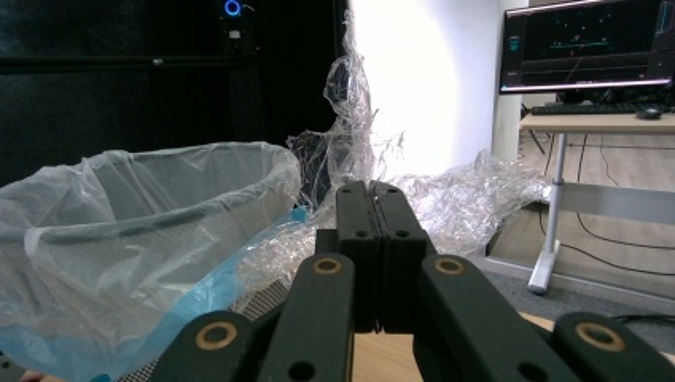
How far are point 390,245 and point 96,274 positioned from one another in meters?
0.186

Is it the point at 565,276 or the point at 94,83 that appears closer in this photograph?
the point at 94,83

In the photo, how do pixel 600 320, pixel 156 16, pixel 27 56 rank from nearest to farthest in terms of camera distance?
pixel 600 320 → pixel 27 56 → pixel 156 16

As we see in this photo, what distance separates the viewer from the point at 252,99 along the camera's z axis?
1.603 metres

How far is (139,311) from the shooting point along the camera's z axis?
0.186 metres

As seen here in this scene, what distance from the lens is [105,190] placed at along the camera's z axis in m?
0.350

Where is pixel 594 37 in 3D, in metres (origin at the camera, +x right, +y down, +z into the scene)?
(1.033, -0.614, 1.376)

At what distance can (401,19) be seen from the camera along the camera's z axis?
1.645 metres

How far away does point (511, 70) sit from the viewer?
1.546 m

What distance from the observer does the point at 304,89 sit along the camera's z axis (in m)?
1.593

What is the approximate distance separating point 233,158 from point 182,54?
3.875ft

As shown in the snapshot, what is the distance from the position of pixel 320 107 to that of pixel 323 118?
0.052 m

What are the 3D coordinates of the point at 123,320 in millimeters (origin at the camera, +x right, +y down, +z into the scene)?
(-122, 74, 196)

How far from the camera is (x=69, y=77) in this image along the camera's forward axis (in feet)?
3.498

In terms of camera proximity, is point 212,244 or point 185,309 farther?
point 212,244

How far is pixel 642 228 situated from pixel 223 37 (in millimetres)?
2373

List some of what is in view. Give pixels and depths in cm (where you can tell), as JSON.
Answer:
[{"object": "monitor", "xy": [589, 43], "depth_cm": 138.9}, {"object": "wrap", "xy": [351, 120]}]

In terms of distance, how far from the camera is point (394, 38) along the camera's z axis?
5.542 feet
